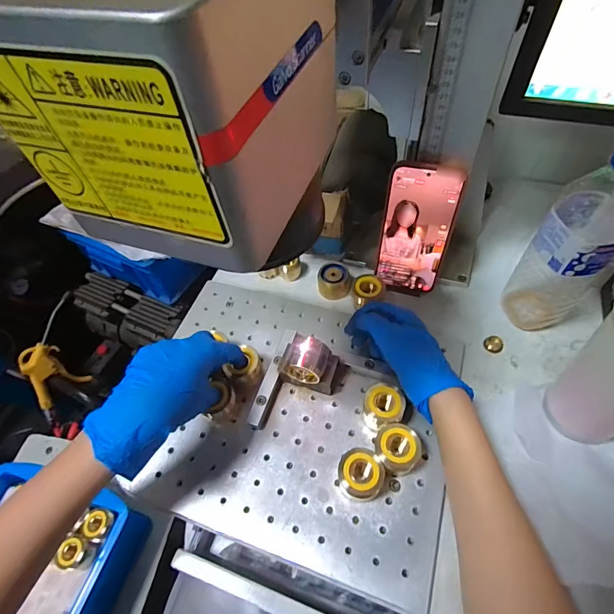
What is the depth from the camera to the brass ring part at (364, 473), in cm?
35.5
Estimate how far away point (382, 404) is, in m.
0.37
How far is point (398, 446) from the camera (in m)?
0.34
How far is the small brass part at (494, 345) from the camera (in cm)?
44.5
